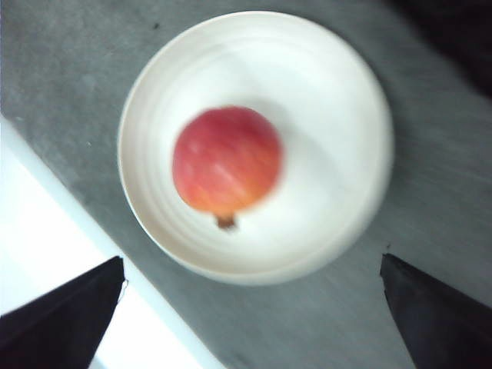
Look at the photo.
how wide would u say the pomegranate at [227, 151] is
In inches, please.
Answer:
3
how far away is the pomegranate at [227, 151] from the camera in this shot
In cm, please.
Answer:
21
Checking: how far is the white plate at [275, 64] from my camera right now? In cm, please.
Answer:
26
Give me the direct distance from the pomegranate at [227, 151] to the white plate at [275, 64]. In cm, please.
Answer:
9
